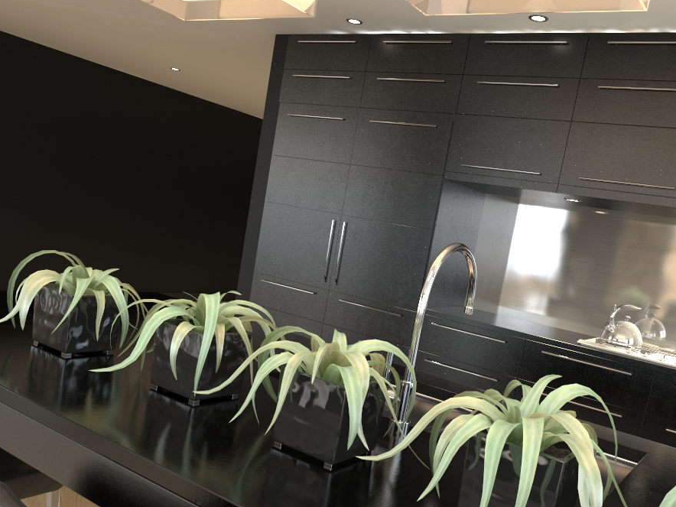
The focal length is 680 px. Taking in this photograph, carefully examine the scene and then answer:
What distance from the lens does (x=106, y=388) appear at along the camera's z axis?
54.9 inches

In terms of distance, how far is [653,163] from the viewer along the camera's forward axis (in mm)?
3544

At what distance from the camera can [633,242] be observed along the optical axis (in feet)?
13.8

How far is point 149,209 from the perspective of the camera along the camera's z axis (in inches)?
343

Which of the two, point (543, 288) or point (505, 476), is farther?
point (543, 288)

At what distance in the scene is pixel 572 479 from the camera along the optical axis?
980 millimetres

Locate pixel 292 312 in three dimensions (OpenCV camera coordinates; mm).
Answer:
(-327, 425, 4849)

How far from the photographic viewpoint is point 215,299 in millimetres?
1378

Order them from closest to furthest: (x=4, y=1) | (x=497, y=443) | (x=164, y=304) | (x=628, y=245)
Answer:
(x=497, y=443)
(x=164, y=304)
(x=628, y=245)
(x=4, y=1)

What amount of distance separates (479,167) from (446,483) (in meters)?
3.12

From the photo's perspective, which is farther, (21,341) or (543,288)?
(543,288)

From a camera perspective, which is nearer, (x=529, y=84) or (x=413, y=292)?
(x=529, y=84)

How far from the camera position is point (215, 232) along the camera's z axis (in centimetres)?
972

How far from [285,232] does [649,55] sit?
257 centimetres

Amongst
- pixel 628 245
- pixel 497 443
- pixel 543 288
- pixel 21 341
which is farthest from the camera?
pixel 543 288

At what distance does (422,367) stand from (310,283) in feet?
3.42

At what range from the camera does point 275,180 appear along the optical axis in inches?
197

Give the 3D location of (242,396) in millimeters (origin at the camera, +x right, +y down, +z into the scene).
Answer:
(-215, 321, 1499)

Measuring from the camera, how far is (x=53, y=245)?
772cm

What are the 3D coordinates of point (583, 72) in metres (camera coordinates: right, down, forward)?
(1.35, -1.00, 3.79)

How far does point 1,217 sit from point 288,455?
22.8 feet

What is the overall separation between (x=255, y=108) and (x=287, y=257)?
15.8 ft

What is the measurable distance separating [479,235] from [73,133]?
5051mm
